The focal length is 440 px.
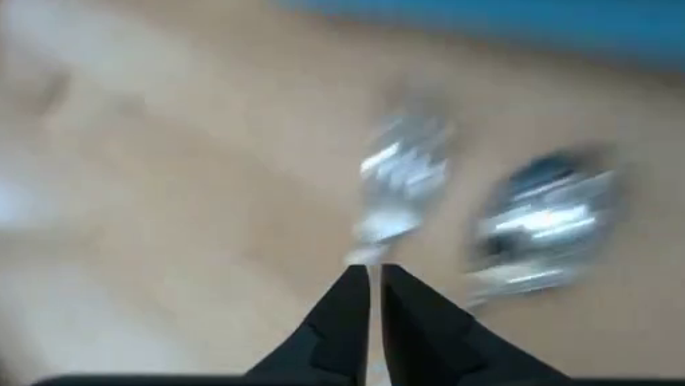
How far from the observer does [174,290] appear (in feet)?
0.783

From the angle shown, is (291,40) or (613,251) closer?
(613,251)

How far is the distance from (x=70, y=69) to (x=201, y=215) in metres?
0.179

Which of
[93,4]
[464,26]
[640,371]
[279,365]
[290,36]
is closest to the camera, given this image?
[279,365]

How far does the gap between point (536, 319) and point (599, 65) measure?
8.7 centimetres

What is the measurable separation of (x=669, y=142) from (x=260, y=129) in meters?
0.166

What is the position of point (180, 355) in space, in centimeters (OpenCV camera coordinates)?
(-8.8, 8.8, 23.1)

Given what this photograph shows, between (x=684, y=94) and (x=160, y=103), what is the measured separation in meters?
0.251

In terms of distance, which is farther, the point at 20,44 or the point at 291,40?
the point at 20,44

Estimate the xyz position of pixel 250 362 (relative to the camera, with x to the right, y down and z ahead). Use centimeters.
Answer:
(-4.4, 8.0, 20.3)

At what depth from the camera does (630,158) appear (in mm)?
137

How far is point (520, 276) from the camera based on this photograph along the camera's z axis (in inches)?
5.81

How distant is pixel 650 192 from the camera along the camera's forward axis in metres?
0.133

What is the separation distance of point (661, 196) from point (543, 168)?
0.113 feet

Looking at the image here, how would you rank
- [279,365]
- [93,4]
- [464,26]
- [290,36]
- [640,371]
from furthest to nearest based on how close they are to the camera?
[93,4] > [290,36] > [464,26] > [640,371] > [279,365]

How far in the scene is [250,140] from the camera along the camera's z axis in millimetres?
223

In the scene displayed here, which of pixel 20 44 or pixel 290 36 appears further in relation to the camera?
pixel 20 44

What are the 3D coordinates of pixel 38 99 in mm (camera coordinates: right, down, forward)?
(-237, -72, 336)

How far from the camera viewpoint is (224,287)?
21.9 cm

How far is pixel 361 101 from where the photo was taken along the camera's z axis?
0.627ft

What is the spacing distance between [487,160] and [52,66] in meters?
0.333

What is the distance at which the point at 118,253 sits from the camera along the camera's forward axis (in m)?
0.268

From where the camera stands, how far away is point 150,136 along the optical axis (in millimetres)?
264
